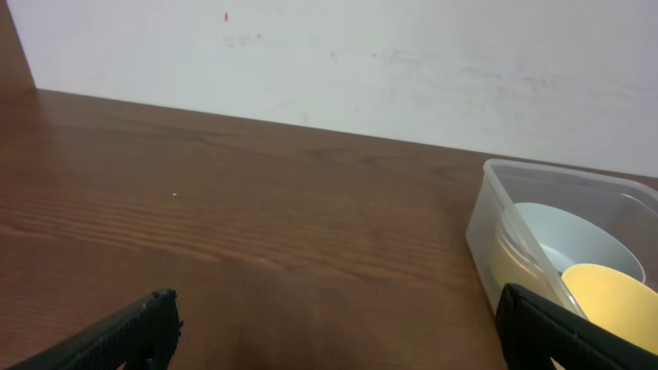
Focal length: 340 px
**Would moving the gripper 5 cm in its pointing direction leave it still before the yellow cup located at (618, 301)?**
Yes

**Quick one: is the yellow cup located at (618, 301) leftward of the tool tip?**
No

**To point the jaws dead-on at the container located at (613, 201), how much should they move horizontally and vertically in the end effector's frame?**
Right by 31.9 cm; down by 10.9 cm

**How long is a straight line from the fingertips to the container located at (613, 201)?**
Roughly 42.5 cm

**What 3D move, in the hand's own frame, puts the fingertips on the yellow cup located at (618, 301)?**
Right by 20.7 cm; down by 10.7 cm; forward by 10.7 cm

